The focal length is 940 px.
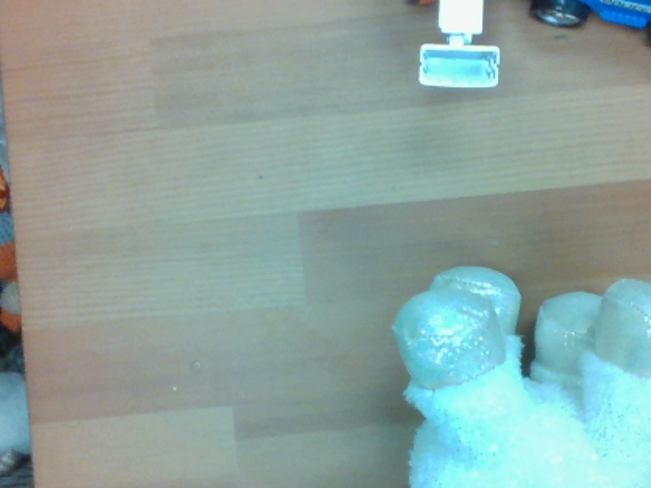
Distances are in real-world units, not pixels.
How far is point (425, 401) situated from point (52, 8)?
0.241 meters

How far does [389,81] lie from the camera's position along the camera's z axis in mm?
422

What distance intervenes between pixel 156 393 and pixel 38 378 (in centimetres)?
5.3

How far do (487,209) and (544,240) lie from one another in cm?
2.9

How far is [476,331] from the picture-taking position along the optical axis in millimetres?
344

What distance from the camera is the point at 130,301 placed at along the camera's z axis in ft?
1.410

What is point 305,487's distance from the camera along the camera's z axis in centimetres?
42.3

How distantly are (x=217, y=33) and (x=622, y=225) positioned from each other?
19.9 centimetres

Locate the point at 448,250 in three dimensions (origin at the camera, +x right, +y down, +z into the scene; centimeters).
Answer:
(5.5, 0.3, 42.0)

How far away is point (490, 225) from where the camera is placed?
419 millimetres

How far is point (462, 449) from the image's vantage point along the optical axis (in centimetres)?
35.1

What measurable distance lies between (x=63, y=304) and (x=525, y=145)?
8.58 inches

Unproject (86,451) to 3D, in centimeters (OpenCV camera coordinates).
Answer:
(-10.6, 9.3, 43.0)

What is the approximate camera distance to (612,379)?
0.350 meters

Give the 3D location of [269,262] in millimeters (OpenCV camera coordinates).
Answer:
(-25, 8, 426)

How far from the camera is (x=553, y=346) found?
38.7cm

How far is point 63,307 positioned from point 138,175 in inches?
2.68

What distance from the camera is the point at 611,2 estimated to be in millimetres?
393
